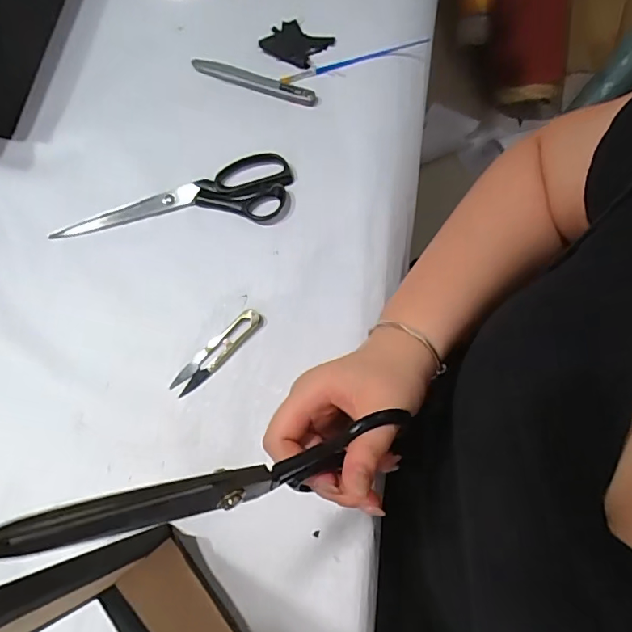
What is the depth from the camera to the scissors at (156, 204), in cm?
49.3
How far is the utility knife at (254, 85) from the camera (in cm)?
52.8
